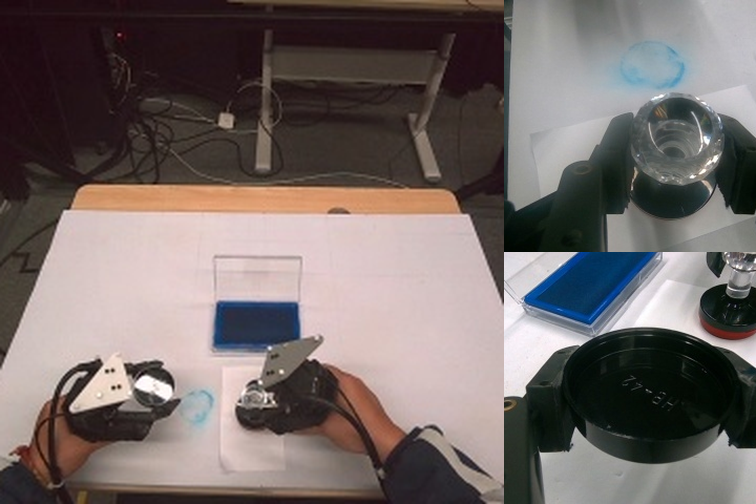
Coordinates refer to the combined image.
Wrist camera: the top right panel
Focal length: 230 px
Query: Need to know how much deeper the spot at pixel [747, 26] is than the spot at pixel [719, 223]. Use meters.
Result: 0.06 m farther.
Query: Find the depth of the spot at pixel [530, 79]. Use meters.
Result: Its depth is about 0.18 m.
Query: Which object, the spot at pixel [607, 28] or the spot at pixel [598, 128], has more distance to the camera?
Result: The spot at pixel [607, 28] is further away.
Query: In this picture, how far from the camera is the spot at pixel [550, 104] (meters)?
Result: 0.17 m from the camera.
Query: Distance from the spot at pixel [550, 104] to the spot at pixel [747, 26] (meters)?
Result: The distance is about 0.17 m.
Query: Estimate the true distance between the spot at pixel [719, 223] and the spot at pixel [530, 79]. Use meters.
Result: About 0.16 m apart.
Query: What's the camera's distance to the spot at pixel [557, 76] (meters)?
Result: I'd say 0.18 m.
